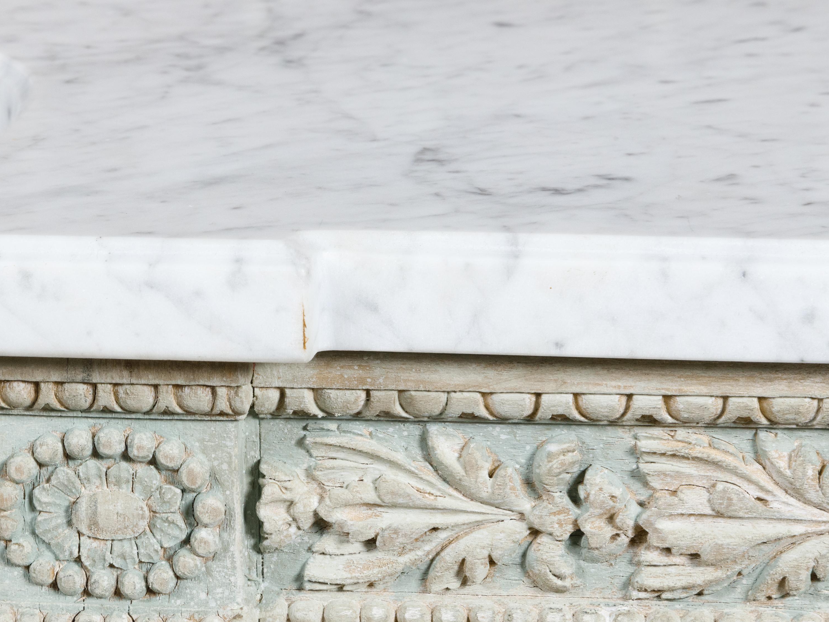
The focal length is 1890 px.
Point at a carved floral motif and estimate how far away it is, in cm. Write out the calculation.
Position in the image: (426, 511)
Edges: (259, 507), (575, 516)
Size in the image = sqrt((575 - 259)^2 + (516 - 507)^2) = 316 px
Real size ≈ 9.8 cm
Depth = focal length * real size / size in the image = 1890 * 9.8 / 316 = 58.6 cm
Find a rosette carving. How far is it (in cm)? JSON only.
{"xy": [107, 513], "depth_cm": 58.2}
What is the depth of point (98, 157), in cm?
60.9
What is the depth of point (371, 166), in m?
0.601
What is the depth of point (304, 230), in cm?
54.2
